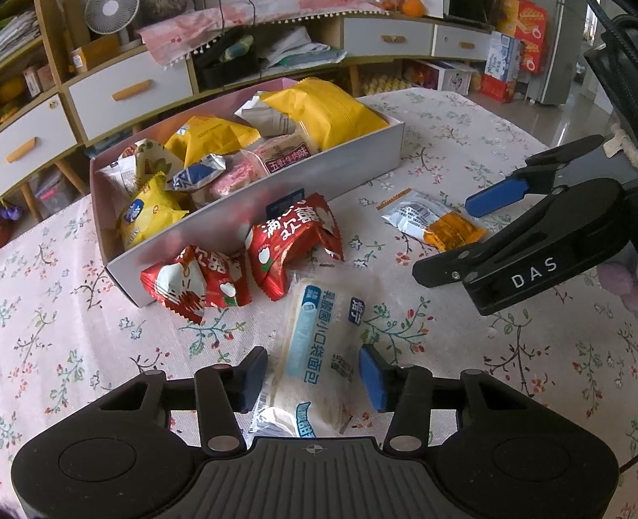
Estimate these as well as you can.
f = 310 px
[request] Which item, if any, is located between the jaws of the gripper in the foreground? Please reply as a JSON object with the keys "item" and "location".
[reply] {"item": "whitish packet with blue lettering", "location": "between the jaws"}
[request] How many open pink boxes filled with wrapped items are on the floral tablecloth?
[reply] One box
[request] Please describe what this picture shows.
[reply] The picture shows black gripper jaws around a small packaged item on a floral tablecloth, with other colourful packets, an open pink box, a second robotic gripper and wooden furniture with white drawers beyond.
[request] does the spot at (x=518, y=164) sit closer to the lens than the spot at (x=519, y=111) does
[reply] yes
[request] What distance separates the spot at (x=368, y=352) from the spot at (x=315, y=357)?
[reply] 1.1 in
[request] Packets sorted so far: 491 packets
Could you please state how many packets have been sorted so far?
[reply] So far, 491 packets have been sorted.
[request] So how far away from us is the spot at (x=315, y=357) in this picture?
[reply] 5.5 in
